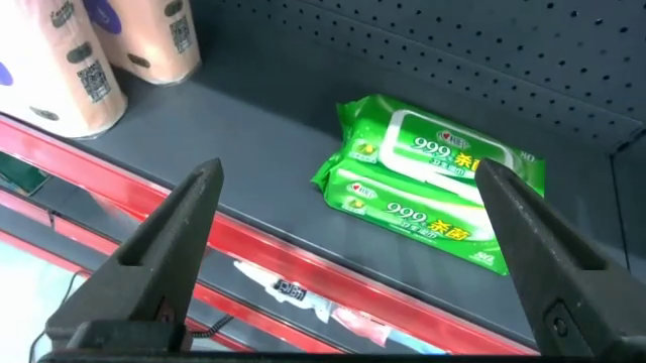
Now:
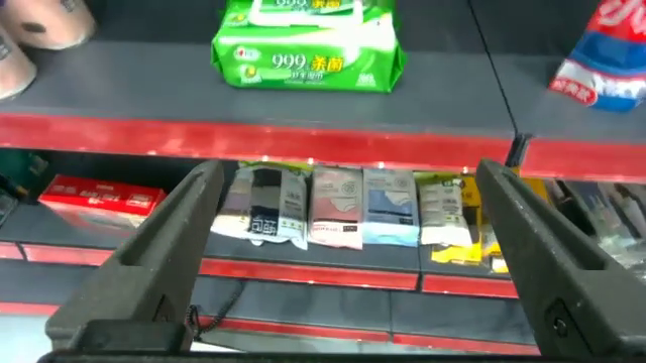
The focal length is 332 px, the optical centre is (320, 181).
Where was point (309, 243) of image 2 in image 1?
[331, 318]
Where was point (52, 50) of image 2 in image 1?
[149, 84]
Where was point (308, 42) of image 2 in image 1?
[437, 207]
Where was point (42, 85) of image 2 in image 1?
[129, 126]
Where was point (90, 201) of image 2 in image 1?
hidden
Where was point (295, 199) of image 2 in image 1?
hidden
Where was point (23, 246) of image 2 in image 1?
[54, 217]
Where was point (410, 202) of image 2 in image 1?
hidden
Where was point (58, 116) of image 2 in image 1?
[134, 177]
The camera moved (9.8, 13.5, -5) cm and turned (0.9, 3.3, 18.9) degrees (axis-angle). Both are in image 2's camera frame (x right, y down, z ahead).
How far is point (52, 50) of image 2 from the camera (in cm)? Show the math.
Match in image 1: (149, 84)
Lens distortion: small
With the camera's turn undone = (149, 84) rotated by (-0.9, -3.3, -18.9) degrees = (103, 152)
Shift in y = 152 - 50 = 102 px
Pixels from centre = 152 - 181 = -29 px
Depth = (focal length × move down - pixels from centre × move ahead) / shift = (332 × 13.5 - (-29) × (-5)) / 102 = (4482 - 145) / 102 = 4337 / 102 = 42.5 cm
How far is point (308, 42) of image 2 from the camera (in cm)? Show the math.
Match in image 1: (437, 207)
Lens distortion: small
With the camera's turn undone = (437, 207) rotated by (-0.9, -3.3, -18.9) degrees = (419, 176)
Shift in y = 176 - 42 = 134 px
Pixels from centre = 176 - 181 = -5 px
Depth = (focal length × move down - pixels from centre × move ahead) / shift = (332 × 13.5 - (-5) × (-5)) / 134 = (4482 - 25) / 134 = 4457 / 134 = 33.3 cm
